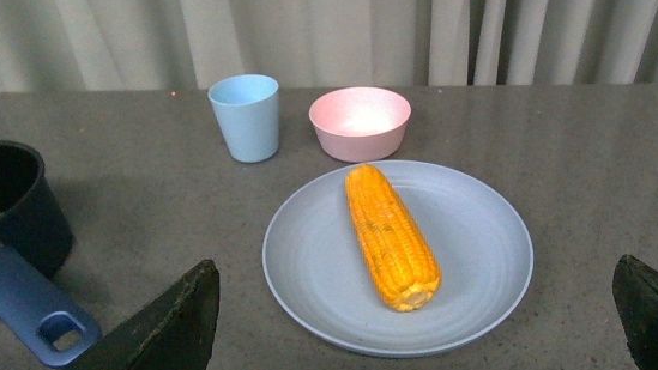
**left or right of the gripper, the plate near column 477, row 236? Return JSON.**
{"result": "right"}

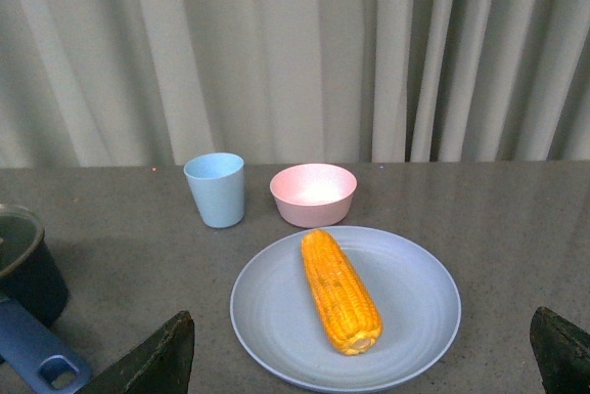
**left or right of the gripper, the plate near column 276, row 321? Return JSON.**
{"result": "left"}

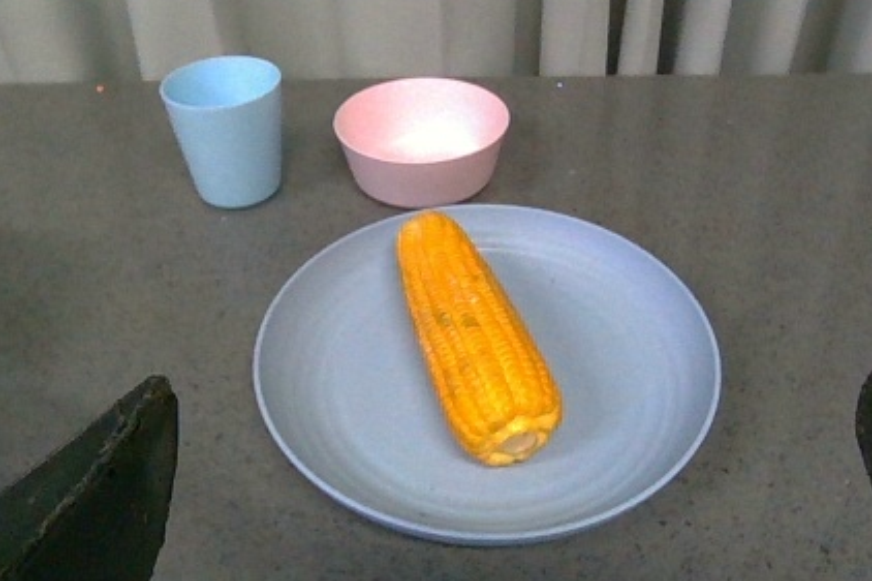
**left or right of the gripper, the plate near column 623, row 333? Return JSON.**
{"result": "right"}

